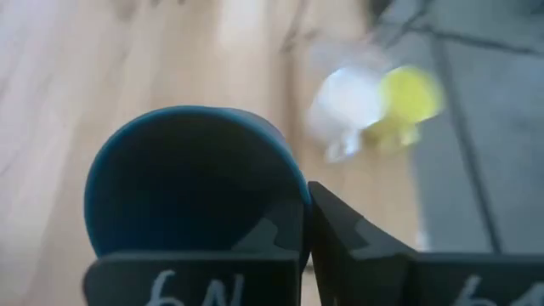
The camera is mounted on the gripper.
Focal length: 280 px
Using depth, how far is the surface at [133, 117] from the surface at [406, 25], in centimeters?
approx 210.5 cm

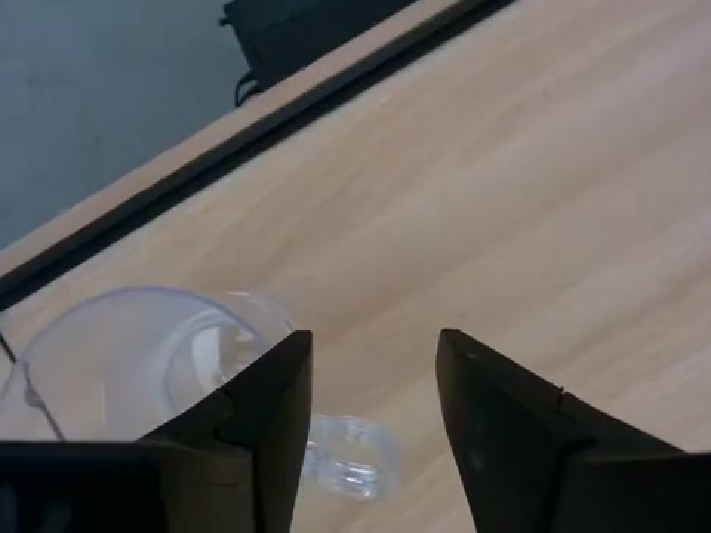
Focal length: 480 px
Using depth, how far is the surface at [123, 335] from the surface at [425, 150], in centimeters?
approx 14.1 cm

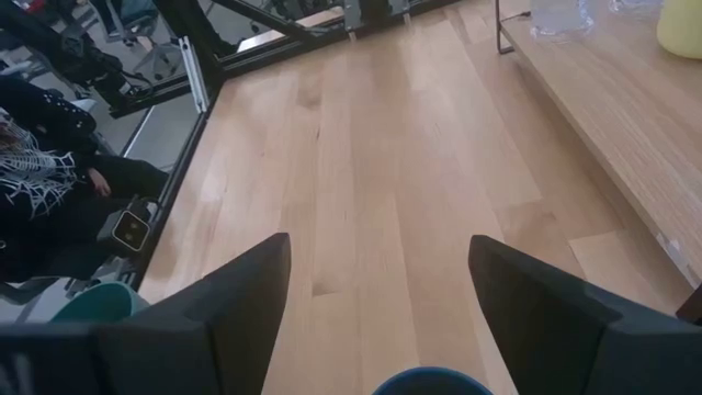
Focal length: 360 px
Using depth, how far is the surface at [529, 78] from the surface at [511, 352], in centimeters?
approx 45.2 cm

